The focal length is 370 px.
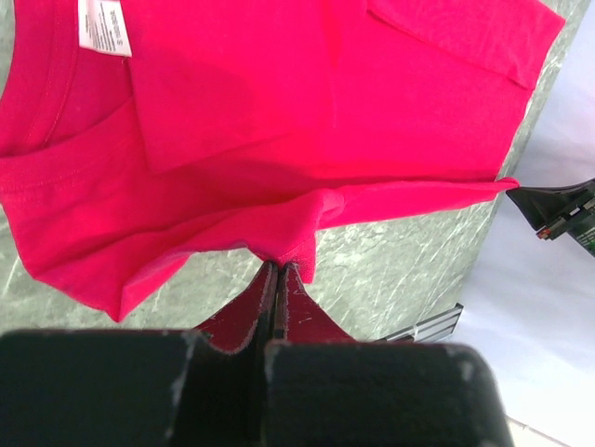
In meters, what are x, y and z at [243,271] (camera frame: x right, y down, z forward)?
(-0.051, 0.044, 0.352)

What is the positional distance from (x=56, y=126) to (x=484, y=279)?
77.5cm

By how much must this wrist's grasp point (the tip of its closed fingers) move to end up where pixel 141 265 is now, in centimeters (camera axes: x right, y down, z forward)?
(-10.4, 1.1, 10.8)

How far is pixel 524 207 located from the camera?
1.872 ft

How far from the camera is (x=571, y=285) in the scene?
632 millimetres

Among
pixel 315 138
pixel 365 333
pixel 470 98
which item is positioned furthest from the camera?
pixel 365 333

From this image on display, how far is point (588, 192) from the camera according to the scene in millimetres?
490

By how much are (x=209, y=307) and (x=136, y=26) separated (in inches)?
9.31

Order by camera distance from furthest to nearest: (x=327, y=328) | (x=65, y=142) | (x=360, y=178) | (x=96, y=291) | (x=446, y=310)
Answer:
(x=446, y=310) > (x=360, y=178) > (x=96, y=291) > (x=65, y=142) > (x=327, y=328)

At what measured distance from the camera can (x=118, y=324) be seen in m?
0.293

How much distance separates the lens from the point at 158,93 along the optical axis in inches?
9.07

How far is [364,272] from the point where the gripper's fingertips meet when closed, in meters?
0.354

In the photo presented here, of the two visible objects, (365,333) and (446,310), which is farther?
(446,310)

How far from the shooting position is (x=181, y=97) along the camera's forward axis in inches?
9.47

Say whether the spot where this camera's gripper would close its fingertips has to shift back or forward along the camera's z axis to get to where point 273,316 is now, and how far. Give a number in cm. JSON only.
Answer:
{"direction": "back", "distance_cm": 5.6}

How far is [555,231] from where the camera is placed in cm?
52.3

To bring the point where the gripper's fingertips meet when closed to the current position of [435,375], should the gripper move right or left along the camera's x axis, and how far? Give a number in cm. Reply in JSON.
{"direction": "right", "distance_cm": 1.8}

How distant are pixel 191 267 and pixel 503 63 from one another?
1.561ft

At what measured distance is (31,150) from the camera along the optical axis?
0.207 meters

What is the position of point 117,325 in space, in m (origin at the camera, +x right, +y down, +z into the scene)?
(-0.145, 0.081, 0.293)

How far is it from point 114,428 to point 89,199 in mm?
243

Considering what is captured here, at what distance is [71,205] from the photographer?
0.757ft

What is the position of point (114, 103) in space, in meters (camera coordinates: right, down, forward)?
(-0.111, -0.075, 0.221)

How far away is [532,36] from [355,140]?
352mm

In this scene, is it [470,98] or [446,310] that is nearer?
[470,98]

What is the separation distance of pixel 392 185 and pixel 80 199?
30.3 centimetres
